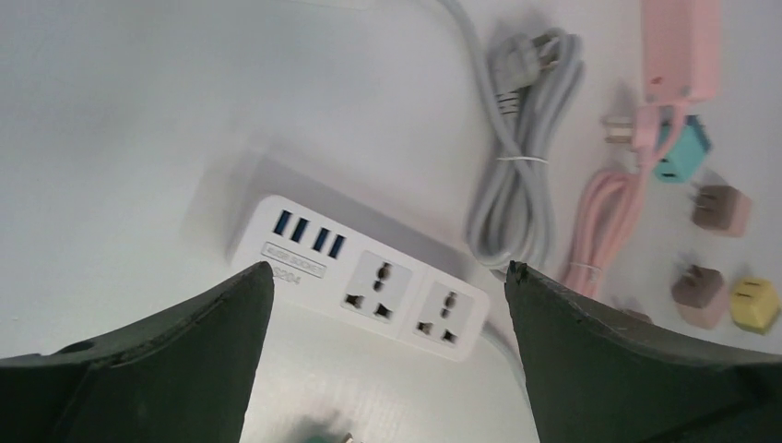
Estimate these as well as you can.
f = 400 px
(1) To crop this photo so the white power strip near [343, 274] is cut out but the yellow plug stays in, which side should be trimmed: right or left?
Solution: Left.
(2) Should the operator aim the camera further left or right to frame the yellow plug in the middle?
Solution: Right.
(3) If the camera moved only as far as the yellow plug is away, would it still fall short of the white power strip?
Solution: No.
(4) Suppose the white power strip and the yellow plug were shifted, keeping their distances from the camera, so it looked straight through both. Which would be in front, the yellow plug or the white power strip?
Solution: The white power strip.
